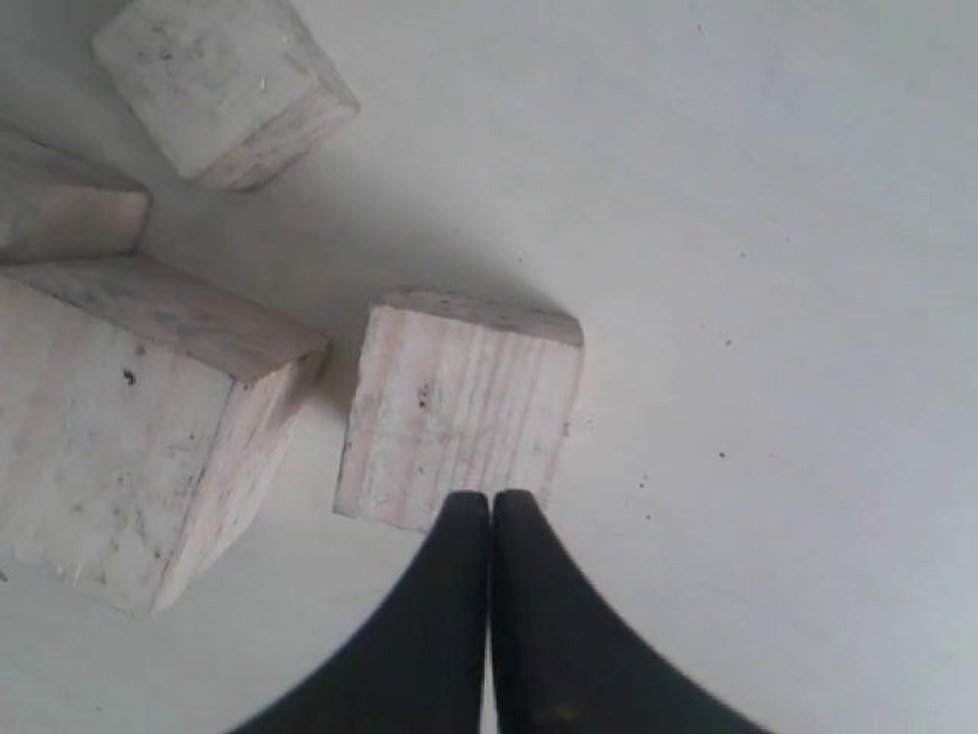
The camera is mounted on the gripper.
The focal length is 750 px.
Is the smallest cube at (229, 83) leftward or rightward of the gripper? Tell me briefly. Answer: left
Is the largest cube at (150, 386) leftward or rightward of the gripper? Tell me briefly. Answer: left
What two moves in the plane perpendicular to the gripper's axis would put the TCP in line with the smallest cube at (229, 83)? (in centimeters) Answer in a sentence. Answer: It's 5.6 cm left and 6.6 cm up in the gripper's frame.
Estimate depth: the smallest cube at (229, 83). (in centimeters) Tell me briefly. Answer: 17.1 cm.
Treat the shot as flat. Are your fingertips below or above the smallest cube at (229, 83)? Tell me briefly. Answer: The fingertips appear below the smallest cube at (229, 83) in the shot.
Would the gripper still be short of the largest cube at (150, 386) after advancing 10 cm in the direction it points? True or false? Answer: False.
